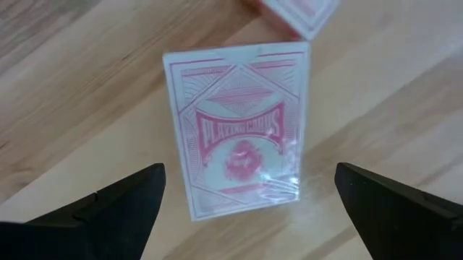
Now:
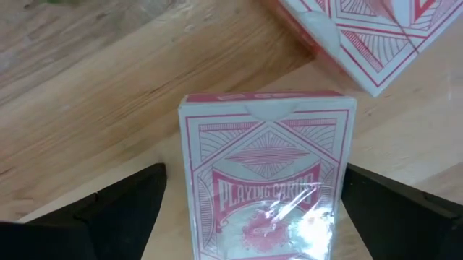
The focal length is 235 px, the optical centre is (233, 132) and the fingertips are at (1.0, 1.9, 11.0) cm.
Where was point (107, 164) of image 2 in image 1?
[95, 127]
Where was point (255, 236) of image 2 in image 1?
[236, 168]
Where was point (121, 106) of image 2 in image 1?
[98, 75]
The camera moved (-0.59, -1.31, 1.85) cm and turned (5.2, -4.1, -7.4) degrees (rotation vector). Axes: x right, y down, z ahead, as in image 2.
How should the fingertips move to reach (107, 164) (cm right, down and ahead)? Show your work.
Same point in image 1: (95, 127)
Lens distortion: small
Without the rotation = (95, 127) rotated by (-5.2, 4.1, 7.4) degrees = (117, 132)
Parallax in y = 132 − 164 = -32 px
Pixels from centre = 132 − 132 = 0 px
Depth = (focal length × move down − pixels from centre × move ahead) / parallax = (235 × (-1.31) − 0 × 1.85) / (-32) = (-307.85 − 0) / (-32) = -307.85 / (-32) = 9.6 cm
Right of the camera = (x − centre x) × depth / focal length = (107 − 233) × 9.6 / 235 = -5.1 cm
Down from the camera = (y − centre y) × depth / focal length = (164 − 132) × 9.6 / 235 = 1.3 cm
Offset = (right, down, depth) − fingertips = (-5.1, 1.3, 9.6) − (1.0, 1.9, 11.0) = (-6.1, -0.6, -1.4) cm
Would the fingertips close on that exact spot? no
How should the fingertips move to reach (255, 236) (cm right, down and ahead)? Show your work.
Same point in image 1: (236, 168)
Lens distortion: small
Without the rotation = (236, 168) rotated by (-5.2, 4.1, 7.4) degrees = (247, 191)
Parallax in y = 191 − 236 = -45 px
Pixels from centre = 191 − 132 = 59 px
Depth = (focal length × move down − pixels from centre × move ahead) / parallax = (235 × (-1.31) − 59 × 1.85) / (-45) = (-307.85 − 109.15) / (-45) = -417 / (-45) = 9.3 cm
Right of the camera = (x − centre x) × depth / focal length = (255 − 233) × 9.3 / 235 = 0.9 cm
Down from the camera = (y − centre y) × depth / focal length = (236 − 132) × 9.3 / 235 = 4.1 cm
Offset = (right, down, depth) − fingertips = (0.9, 4.1, 9.3) − (1.0, 1.9, 11.0) = (-0.1, 2.2, -1.7) cm
Would the fingertips close on that exact spot? maybe
